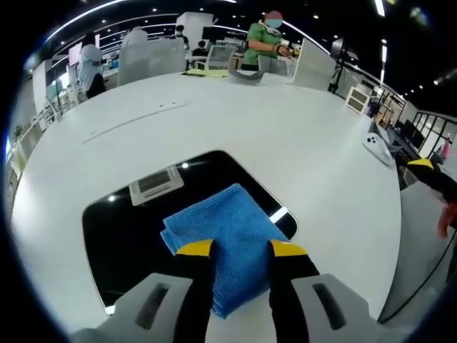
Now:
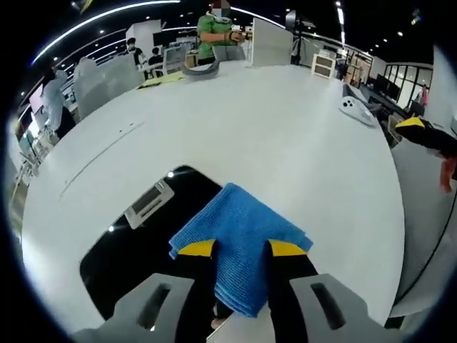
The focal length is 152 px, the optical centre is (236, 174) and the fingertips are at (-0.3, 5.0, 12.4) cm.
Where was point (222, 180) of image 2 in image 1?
[251, 173]
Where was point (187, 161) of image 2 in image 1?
[221, 148]
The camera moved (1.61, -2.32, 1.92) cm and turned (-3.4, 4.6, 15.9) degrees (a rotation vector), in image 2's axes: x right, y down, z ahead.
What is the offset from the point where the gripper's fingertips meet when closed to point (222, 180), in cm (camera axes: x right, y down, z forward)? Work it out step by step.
Match in image 1: (251, 173)
Lens distortion: small
Corrected for the turn = (251, 173) rotated by (3.4, -4.6, -15.9) degrees = (237, 162)
Parallax in y = 162 - 180 = -18 px
Pixels from centre = 162 - 174 = -12 px
Depth = (focal length * move down - pixels from centre * move ahead) / parallax = (152 * (-2.32) - (-12) * 1.92) / (-18) = (-352.64 - (-23.04)) / (-18) = -329.6 / (-18) = 18.3 cm
Right of the camera = (x - centre x) * depth / focal length = (222 - 236) * 18.3 / 152 = -1.7 cm
Down from the camera = (y - centre y) * depth / focal length = (180 - 174) * 18.3 / 152 = 0.7 cm
From the fingertips = (right, down, depth) - fingertips = (-1.7, 0.7, 18.3) - (-0.3, 5.0, 12.4) = (-1.4, -4.3, 5.9) cm
Between the fingers? no
